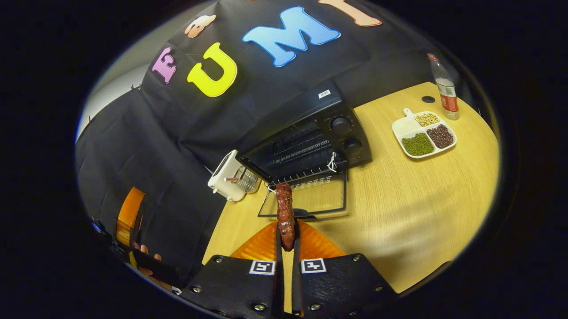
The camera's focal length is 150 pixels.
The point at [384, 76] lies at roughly 34 cm from the camera.
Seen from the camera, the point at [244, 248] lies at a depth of 9 cm.
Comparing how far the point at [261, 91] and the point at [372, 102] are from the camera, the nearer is the point at [372, 102].
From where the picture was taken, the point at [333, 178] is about 32 cm away.
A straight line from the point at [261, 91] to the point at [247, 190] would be 47 cm long.
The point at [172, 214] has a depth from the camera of 82 cm.
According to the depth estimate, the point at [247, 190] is 54 cm from the camera.
